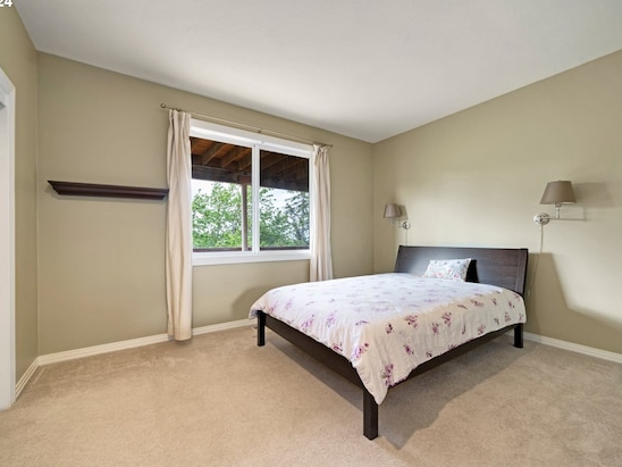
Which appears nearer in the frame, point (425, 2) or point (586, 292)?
point (425, 2)

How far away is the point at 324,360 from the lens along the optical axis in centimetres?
205

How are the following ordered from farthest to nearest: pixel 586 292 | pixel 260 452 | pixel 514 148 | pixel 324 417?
pixel 514 148
pixel 586 292
pixel 324 417
pixel 260 452

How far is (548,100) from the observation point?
2897 mm

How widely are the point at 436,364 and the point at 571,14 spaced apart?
2.84 metres

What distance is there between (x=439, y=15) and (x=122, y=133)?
311 centimetres

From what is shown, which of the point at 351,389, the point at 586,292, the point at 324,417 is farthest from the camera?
the point at 586,292

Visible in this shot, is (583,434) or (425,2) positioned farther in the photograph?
(425,2)

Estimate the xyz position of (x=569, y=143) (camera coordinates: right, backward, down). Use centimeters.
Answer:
(264, -277, -91)

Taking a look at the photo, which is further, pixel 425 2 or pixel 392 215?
pixel 392 215

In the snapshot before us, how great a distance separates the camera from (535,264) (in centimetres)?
300

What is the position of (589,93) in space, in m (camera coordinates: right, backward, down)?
(2.72, -2.64, -1.36)

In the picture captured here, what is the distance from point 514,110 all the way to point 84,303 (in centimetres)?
500

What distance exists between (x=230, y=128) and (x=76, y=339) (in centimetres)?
271

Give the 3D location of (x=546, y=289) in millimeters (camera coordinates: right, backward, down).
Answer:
(2541, -2930, 598)

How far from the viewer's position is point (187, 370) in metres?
2.50

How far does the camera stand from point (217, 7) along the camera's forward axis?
214cm

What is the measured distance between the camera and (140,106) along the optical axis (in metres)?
3.09

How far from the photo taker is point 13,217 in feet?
6.70

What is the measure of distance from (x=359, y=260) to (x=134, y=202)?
131 inches

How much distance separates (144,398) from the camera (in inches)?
82.6

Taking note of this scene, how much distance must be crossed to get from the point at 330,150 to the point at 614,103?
321 cm

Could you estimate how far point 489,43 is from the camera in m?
2.42
